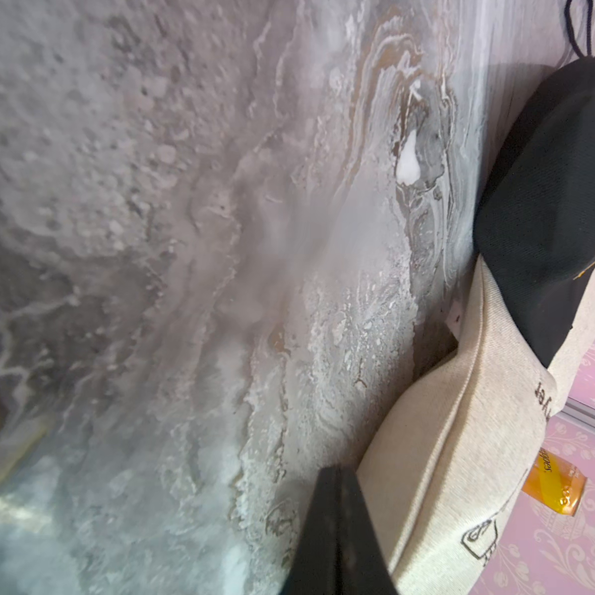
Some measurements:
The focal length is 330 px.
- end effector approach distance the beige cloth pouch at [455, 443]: 5.3 cm
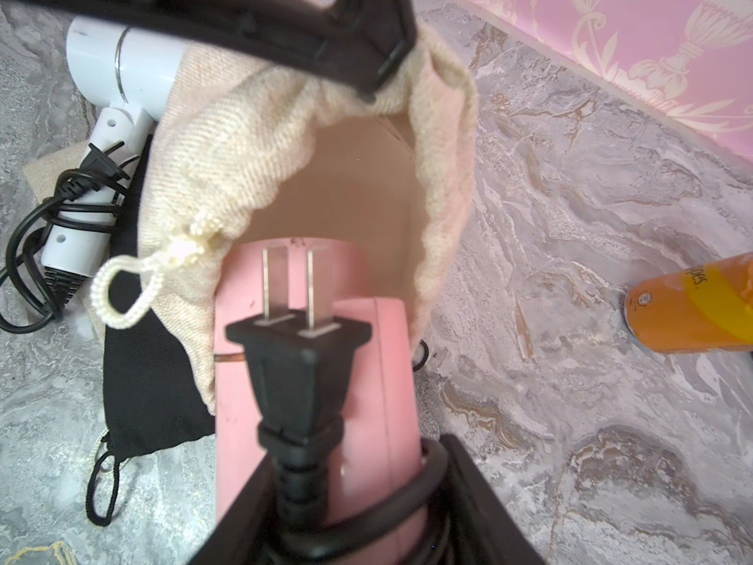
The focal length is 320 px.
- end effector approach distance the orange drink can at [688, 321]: 15.1 cm
